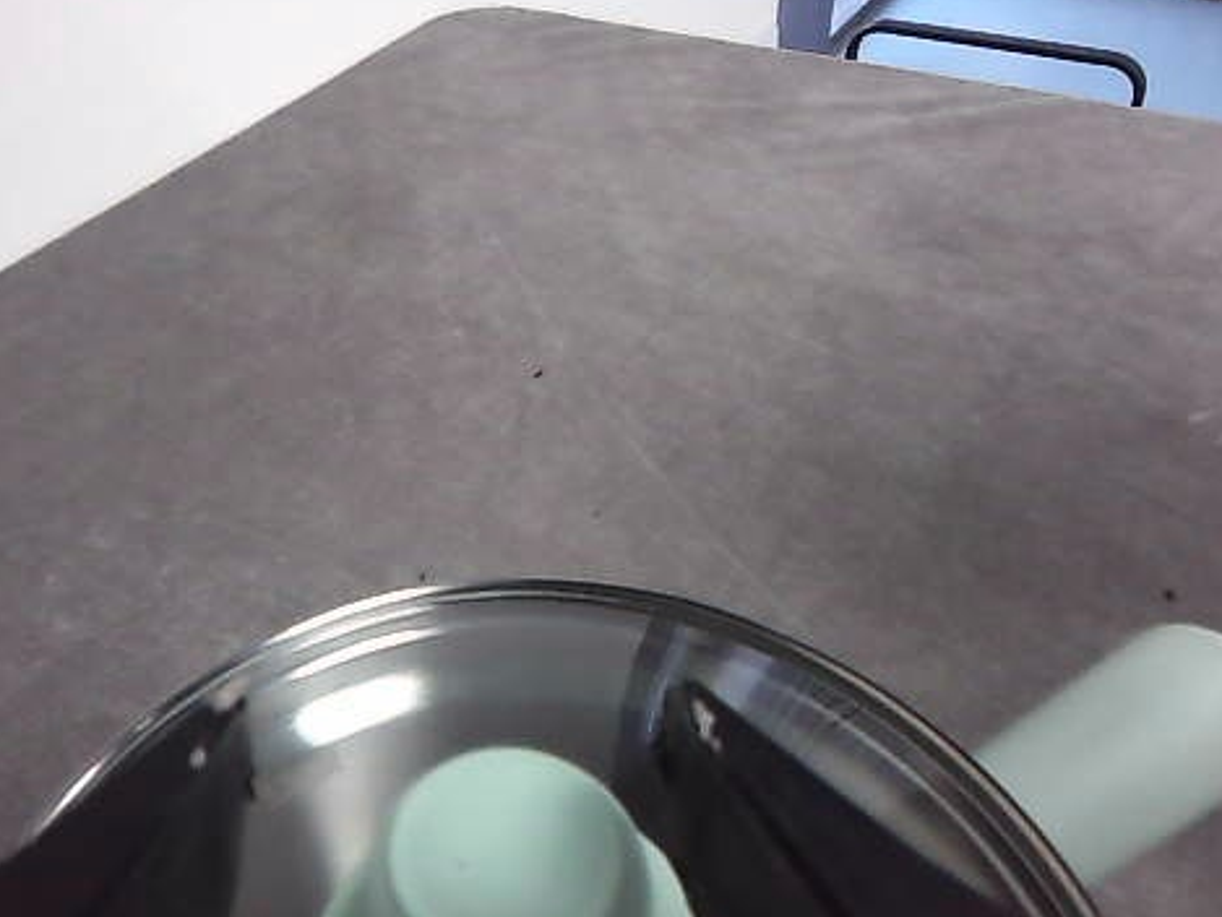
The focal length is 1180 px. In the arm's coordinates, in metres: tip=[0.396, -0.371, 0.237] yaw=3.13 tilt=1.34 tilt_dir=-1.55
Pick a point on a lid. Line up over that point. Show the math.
Lid: pixel (295, 746)
Spot straight below the gripper: (485, 826)
Gap right in the picture ≈ -0.039 m
Gap up in the picture ≈ 0.059 m
Picture right, in the arm's axes = (cos(yaw), sin(yaw)) = (cos(3.13), sin(3.13)) = (-1.000, 0.012)
Picture up, in the arm's axes = (-sin(yaw), cos(yaw)) = (-0.012, -1.000)
Move = gap right × picture right + gap up × picture up = -0.039 × (-1.000, 0.012) + 0.059 × (-0.012, -1.000) = (0.038, -0.059) m
Goal = tip + move = (0.396, -0.371) + (0.038, -0.059) = (0.434, -0.430) m
Length of the move = √(0.038² + (-0.059)²) = 0.070 m
Lined up already (within 0.02 m)? 0.070 ≥ 0.02, so no
